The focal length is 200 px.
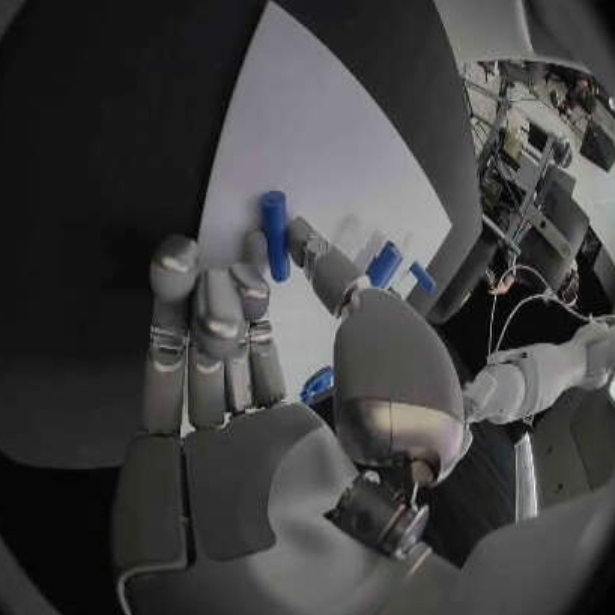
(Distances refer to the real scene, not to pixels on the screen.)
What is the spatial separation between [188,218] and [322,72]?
3.70 inches

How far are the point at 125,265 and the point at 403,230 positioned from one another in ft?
0.809

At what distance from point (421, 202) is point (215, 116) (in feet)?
0.684

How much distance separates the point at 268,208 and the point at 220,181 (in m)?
0.028

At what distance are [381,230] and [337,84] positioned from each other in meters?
0.118

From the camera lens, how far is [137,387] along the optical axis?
0.146 m

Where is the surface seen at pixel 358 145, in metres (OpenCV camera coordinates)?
(0.035, -0.083, 0.113)

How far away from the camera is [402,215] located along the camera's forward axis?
185mm

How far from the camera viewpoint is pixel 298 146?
9.5cm

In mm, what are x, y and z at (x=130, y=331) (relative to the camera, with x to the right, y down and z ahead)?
(-126, 17, 109)

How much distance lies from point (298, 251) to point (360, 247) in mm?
85

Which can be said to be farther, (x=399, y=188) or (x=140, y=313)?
(x=399, y=188)

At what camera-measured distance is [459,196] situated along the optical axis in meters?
0.251

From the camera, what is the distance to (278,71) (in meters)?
0.066

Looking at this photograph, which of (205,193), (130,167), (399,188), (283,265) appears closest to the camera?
(130,167)

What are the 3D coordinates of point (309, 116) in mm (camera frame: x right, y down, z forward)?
(3, -80, 87)

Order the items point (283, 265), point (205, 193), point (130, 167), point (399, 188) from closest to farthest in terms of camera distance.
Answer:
point (130, 167) → point (205, 193) → point (283, 265) → point (399, 188)

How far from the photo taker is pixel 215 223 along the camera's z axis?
0.322 ft

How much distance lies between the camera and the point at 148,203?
0.075 m

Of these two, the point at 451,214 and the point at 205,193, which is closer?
the point at 205,193

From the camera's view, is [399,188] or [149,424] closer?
[149,424]

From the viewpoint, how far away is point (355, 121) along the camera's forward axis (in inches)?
3.98

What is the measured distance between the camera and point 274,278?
0.136m
